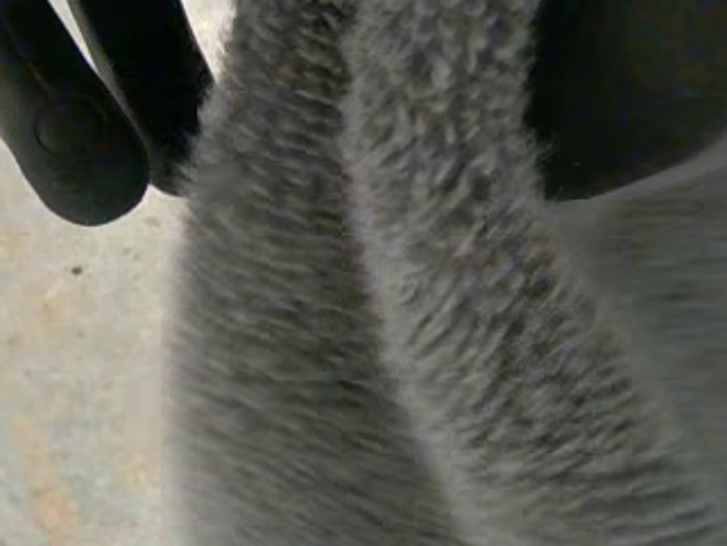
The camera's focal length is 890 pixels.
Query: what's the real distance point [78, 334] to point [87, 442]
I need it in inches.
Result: Looks like 3.1 inches.
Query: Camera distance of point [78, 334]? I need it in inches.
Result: The depth is 25.4 inches.
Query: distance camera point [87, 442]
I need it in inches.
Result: 24.3 inches, roughly.
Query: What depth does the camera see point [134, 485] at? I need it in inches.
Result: About 23.9 inches.
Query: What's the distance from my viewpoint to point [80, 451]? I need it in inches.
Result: Maybe 24.2 inches.
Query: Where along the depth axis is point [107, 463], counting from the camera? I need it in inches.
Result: 24.1 inches, roughly.
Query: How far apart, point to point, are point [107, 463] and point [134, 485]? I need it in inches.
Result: Just about 1.0 inches.
